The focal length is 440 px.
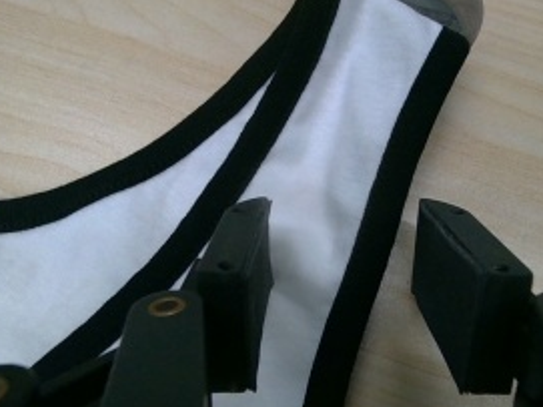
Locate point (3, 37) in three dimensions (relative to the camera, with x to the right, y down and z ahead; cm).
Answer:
(-8.8, -5.5, 14.9)

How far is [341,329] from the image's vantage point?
0.372ft

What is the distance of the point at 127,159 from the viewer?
0.133 m

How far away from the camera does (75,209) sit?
13.1cm

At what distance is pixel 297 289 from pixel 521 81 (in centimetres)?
9.2

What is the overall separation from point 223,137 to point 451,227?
7.5 centimetres

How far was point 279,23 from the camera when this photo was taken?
140mm

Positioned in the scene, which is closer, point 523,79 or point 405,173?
point 405,173

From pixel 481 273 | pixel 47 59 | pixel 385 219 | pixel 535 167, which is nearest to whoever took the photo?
pixel 481 273

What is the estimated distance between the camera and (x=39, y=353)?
0.117m

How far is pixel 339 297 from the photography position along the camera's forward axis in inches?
4.53

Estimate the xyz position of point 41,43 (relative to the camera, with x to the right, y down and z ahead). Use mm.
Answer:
(-75, -52, 147)

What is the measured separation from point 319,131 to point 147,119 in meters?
0.053

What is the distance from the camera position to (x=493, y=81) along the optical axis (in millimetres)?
128

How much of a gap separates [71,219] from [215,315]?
0.252ft

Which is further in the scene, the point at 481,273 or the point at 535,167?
the point at 535,167

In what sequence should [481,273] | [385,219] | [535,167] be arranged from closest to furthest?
1. [481,273]
2. [385,219]
3. [535,167]

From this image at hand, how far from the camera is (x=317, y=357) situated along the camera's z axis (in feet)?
0.368

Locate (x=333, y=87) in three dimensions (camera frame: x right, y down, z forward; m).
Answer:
(0.019, -0.035, 0.130)

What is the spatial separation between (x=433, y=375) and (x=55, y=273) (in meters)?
0.107

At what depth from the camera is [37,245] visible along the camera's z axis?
0.423ft

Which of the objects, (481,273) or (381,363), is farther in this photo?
(381,363)

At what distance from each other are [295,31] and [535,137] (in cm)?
7.9
